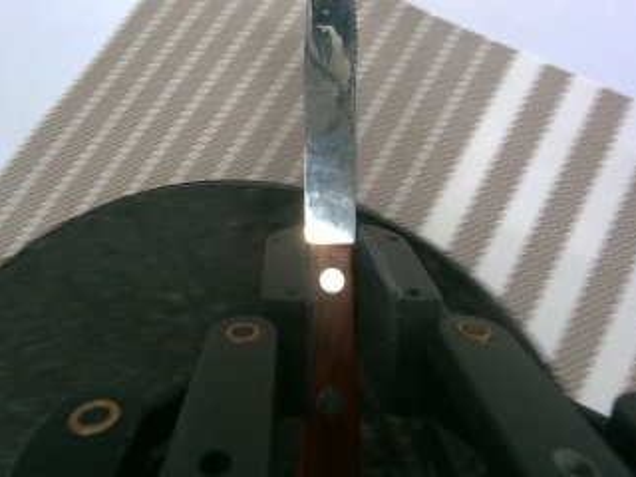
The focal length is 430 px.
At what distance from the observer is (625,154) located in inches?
6.40

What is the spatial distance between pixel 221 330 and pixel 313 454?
1.37 inches

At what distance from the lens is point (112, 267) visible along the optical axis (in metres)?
0.132

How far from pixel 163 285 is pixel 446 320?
91mm

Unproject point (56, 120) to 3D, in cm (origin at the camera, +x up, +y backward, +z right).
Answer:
(4.8, -16.8, -10.6)

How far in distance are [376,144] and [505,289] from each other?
68 millimetres

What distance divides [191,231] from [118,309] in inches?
1.31

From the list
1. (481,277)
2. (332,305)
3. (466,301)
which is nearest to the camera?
(332,305)

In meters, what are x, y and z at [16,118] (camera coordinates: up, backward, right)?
(0.049, -0.168, -0.123)

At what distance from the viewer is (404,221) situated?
0.511ft

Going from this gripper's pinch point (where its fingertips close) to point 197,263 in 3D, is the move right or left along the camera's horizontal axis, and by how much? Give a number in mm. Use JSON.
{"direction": "left", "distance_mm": 40}

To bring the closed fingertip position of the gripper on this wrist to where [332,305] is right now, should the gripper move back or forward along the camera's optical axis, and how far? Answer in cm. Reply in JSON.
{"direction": "back", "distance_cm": 2.1}

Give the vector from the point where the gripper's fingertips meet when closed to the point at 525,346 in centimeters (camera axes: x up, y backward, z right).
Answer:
(-2.2, -0.5, 5.3)

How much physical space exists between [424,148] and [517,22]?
69 millimetres

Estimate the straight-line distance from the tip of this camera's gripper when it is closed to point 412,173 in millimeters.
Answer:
65

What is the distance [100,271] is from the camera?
0.430 feet

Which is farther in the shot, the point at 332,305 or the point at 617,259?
the point at 617,259

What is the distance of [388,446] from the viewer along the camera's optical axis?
0.110 meters

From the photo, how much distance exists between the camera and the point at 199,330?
0.134m

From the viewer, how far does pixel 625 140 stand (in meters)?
0.164

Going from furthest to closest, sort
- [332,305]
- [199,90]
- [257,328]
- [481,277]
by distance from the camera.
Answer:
[199,90] → [481,277] → [332,305] → [257,328]

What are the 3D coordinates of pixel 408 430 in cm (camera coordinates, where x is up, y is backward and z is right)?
(-5.0, -11.4, 2.3)

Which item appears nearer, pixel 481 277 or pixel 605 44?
pixel 481 277

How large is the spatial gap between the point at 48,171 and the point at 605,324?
207 mm

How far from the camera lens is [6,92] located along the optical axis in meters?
0.172

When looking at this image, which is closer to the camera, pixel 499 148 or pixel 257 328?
pixel 257 328

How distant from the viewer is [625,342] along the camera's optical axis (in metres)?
0.145
